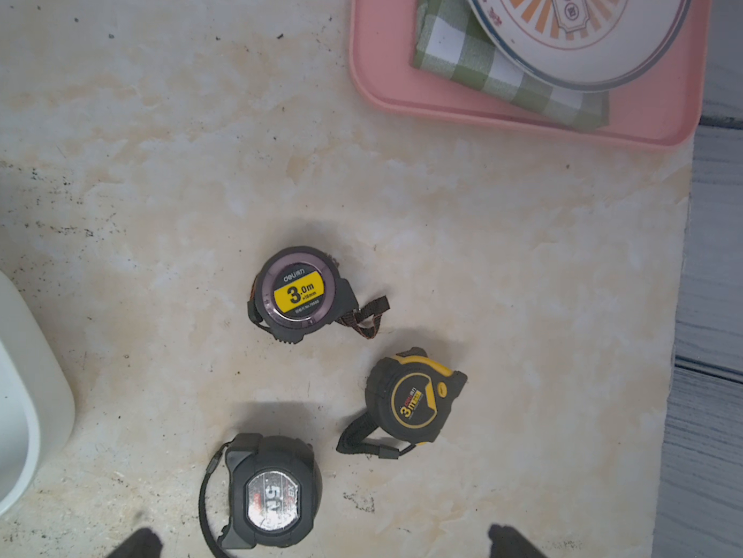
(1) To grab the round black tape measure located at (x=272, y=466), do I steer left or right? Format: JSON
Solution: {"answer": "left"}
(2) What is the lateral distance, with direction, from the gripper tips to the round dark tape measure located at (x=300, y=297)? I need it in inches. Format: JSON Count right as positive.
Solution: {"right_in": -0.8}
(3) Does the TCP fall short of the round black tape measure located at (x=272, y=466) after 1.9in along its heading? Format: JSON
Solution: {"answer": true}
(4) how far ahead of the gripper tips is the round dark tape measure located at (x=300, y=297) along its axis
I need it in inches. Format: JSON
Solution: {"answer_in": 6.4}
